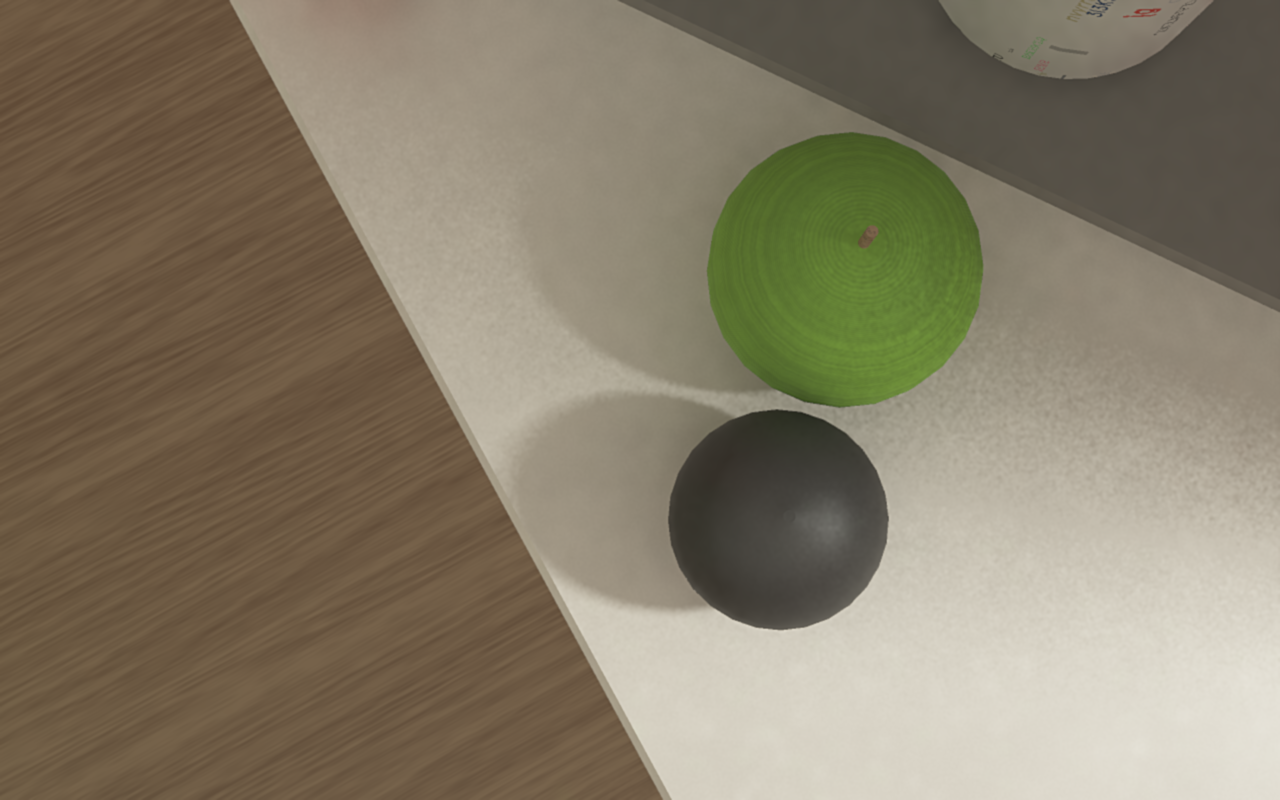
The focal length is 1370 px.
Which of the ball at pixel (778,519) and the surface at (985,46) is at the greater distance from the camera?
the surface at (985,46)
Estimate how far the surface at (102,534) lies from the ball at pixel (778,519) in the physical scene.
93 cm
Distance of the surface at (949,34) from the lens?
34 cm
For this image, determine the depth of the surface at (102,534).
109 cm
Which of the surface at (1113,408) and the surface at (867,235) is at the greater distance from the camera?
the surface at (1113,408)
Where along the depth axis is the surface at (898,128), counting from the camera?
34 cm
